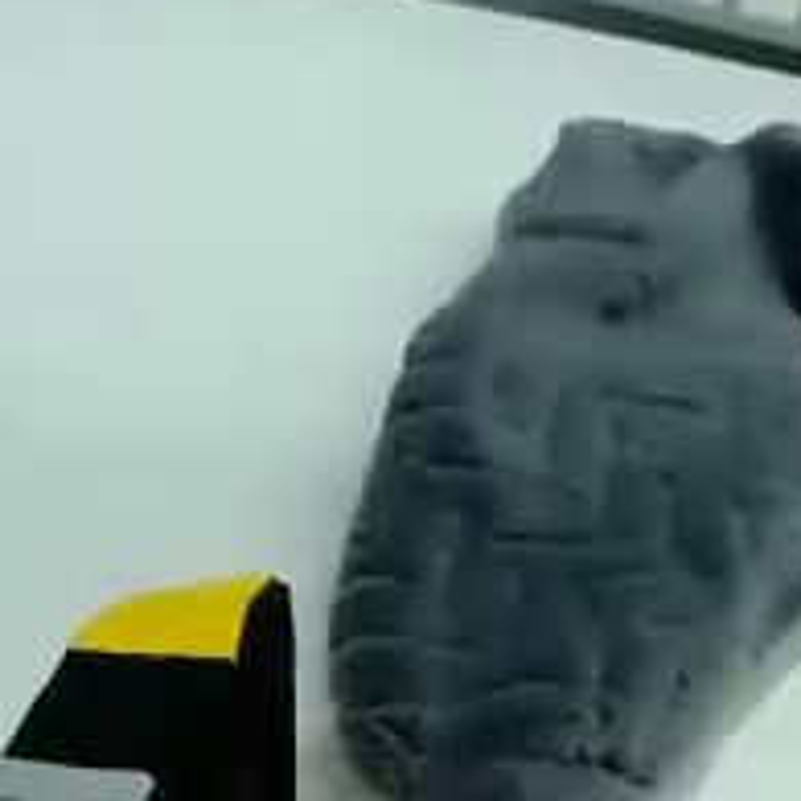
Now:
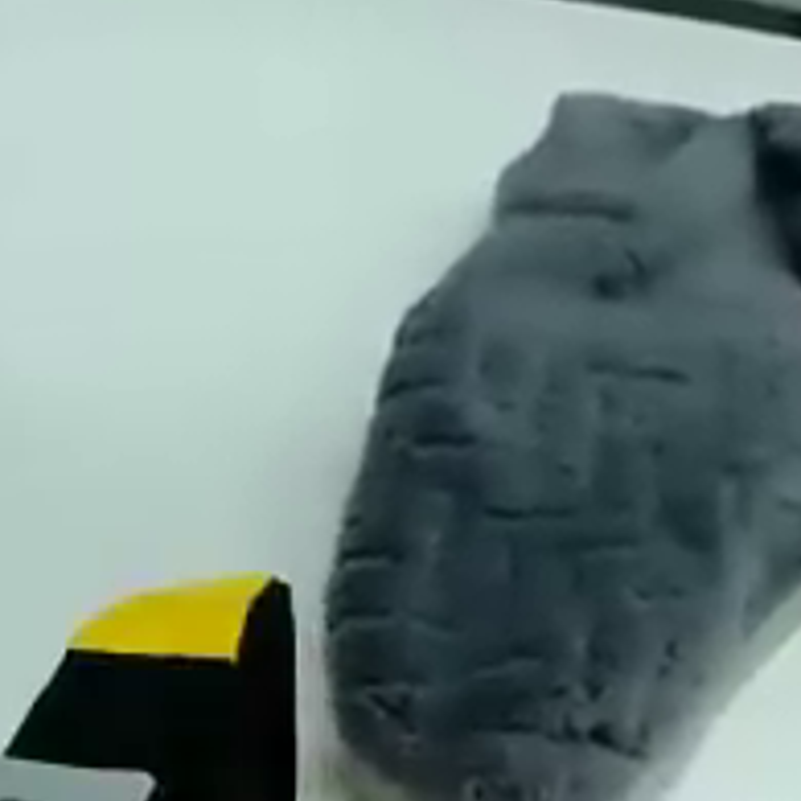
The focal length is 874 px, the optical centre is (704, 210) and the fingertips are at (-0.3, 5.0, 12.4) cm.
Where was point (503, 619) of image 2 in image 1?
[514, 643]
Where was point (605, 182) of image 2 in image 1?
[614, 207]
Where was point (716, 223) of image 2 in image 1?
[720, 251]
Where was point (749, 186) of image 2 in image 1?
[751, 215]
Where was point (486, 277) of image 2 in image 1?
[499, 298]
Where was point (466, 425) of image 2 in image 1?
[478, 446]
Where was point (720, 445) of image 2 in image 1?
[733, 476]
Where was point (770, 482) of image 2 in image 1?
[781, 514]
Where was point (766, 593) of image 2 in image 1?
[773, 625]
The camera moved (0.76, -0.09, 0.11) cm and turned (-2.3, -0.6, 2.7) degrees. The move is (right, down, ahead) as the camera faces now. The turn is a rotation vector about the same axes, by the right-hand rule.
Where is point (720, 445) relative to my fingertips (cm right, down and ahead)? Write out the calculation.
In image 1: (733, 476)
Lens distortion: small
With the camera's turn undone = (733, 476) rotated by (2.3, 0.6, -2.7) degrees = (753, 436)
Disparity in x = 753 - 720 = 33 px
Pixels from centre = 753 - 704 = 49 px
Depth = (focal length * move right - pixels from centre * move ahead) / disparity = (874 * 0.76 - 49 * 0.11) / 33 = (664.24 - 5.39) / 33 = 658.85 / 33 = 20.0 cm
Right of the camera = (x - centre x) * depth / focal length = (720 - 704) * 20.0 / 874 = 0.4 cm
Down from the camera = (y - centre y) * depth / focal length = (445 - 210) * 20.0 / 874 = 5.4 cm
From the fingertips = (right, down, depth) - fingertips = (0.4, 5.4, 20.0) - (-0.3, 5.0, 12.4) = (0.7, 0.4, 7.6) cm
Between the fingers? no
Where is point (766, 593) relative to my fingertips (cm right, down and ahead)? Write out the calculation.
In image 1: (773, 625)
Lens distortion: too large to triangulate
Estimated depth: about 17.4 cm
Right of the camera: about 1.3 cm
Down from the camera: about 8.2 cm
From the fingertips = (right, down, depth) - fingertips = (1.3, 8.2, 17.4) - (-0.3, 5.0, 12.4) = (1.6, 3.2, 5.0) cm
Between the fingers? no
